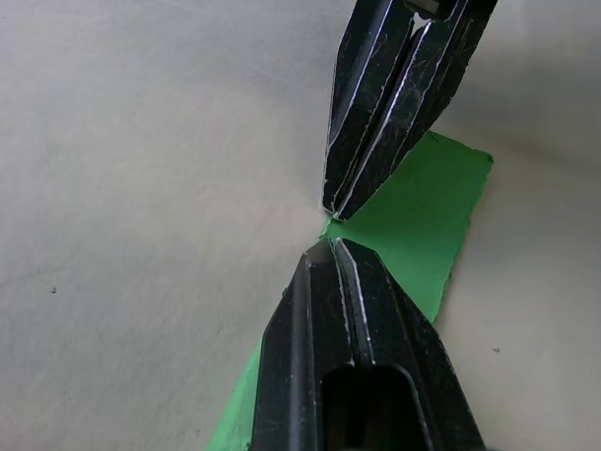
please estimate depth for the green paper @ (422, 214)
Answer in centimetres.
Around 11.1 centimetres.
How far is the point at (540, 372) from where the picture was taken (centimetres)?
9.7 centimetres, roughly.
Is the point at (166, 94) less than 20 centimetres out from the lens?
yes
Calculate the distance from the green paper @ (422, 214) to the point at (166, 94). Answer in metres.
Somewhere around 0.086 metres.
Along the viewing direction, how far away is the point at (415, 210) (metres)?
It's 0.112 metres away.
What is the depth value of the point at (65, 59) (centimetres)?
I'd say 12.3 centimetres.
